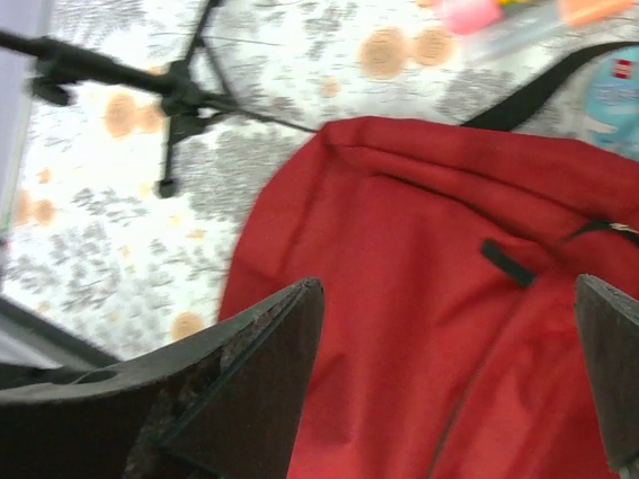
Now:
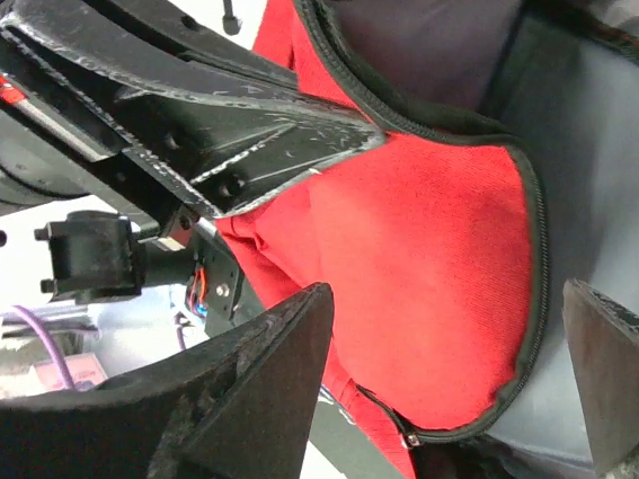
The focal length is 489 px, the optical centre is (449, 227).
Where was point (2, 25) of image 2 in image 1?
out of view
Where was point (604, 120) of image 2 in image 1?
out of view
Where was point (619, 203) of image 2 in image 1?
out of view
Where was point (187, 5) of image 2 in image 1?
[87, 150]
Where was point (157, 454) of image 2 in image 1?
on the gripper
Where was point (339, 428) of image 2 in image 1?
out of view
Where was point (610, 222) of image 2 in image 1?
out of view
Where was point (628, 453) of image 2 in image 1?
on the gripper
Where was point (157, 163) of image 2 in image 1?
out of view
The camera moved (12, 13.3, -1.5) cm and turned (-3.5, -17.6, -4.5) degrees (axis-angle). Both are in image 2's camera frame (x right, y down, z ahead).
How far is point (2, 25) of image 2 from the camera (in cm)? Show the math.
Same point in image 1: out of view, so can't triangulate
Estimated depth: about 14.3 cm
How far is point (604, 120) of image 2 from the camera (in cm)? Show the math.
Same point in image 1: out of view, so can't triangulate
Estimated depth: about 25.7 cm
